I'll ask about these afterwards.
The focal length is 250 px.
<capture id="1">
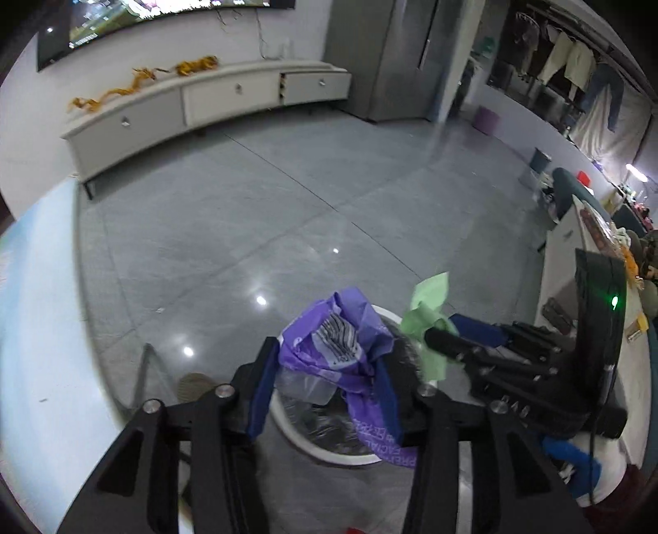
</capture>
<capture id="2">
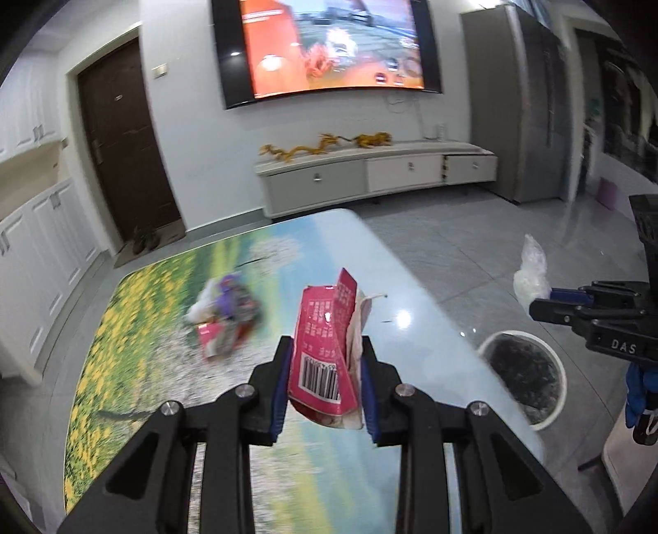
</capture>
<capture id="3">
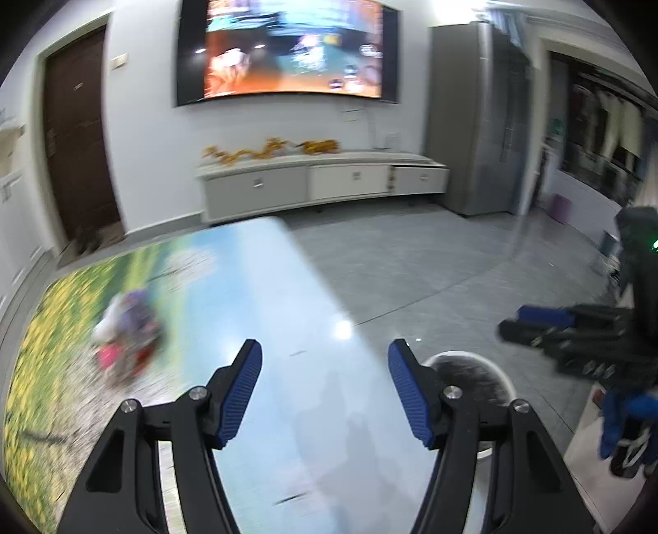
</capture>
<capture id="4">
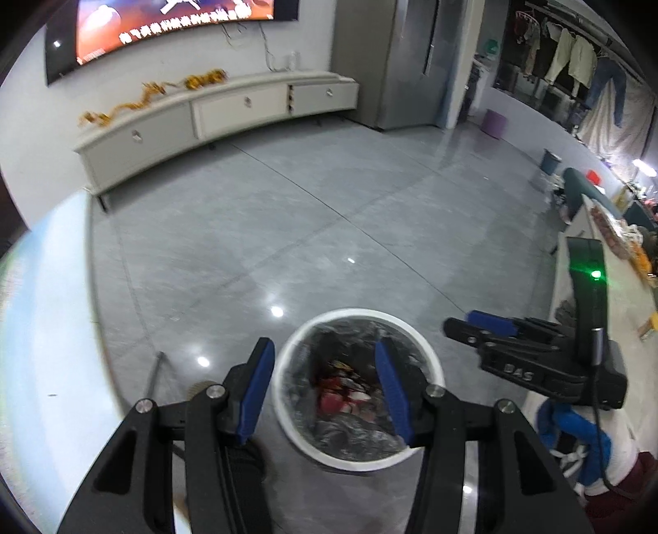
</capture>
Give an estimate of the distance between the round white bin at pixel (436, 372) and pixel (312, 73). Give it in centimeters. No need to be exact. About 177 cm
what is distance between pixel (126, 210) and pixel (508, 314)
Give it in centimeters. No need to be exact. About 169 cm
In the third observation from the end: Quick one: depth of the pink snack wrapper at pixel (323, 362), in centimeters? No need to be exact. About 10 cm
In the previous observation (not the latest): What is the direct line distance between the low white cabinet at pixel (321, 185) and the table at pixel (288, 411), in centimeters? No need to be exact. About 144 cm
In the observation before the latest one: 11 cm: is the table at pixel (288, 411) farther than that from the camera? Yes
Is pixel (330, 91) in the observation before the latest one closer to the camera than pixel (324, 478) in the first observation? No
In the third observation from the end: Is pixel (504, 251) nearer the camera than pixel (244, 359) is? No
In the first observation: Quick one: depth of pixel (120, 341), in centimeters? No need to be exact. About 51 cm
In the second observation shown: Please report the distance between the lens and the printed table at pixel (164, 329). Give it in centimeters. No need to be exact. About 33 cm
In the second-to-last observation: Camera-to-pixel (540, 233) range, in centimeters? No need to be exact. About 180 cm
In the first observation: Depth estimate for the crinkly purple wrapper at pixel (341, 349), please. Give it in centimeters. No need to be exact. About 10 cm
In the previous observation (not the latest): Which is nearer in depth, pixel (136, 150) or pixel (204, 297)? Pixel (204, 297)
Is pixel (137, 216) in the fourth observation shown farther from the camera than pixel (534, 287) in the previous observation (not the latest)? No
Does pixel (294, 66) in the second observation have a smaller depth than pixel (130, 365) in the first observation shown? No
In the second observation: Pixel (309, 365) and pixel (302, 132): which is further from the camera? Pixel (302, 132)
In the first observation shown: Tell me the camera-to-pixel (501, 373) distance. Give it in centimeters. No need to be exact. About 12 cm
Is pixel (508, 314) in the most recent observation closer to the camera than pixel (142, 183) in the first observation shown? Yes
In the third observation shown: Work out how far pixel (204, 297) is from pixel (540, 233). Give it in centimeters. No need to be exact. About 276 cm
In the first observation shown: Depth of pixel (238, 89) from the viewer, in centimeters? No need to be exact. About 103 cm
